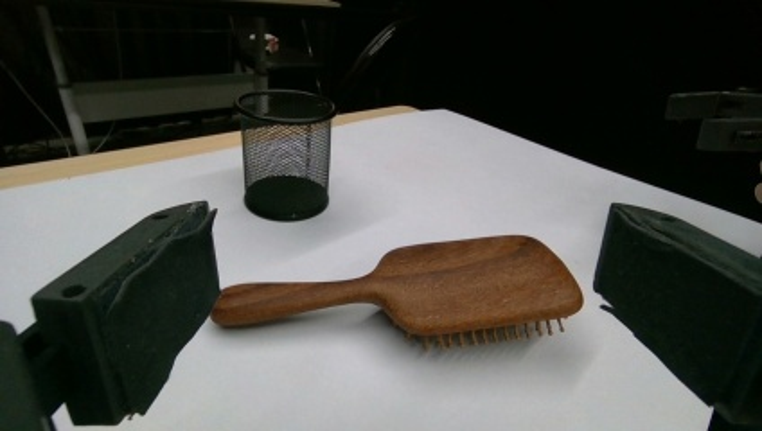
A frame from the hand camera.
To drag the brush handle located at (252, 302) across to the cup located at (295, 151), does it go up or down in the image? up
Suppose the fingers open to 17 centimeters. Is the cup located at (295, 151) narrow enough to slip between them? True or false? true
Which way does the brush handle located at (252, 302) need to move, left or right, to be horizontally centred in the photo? right
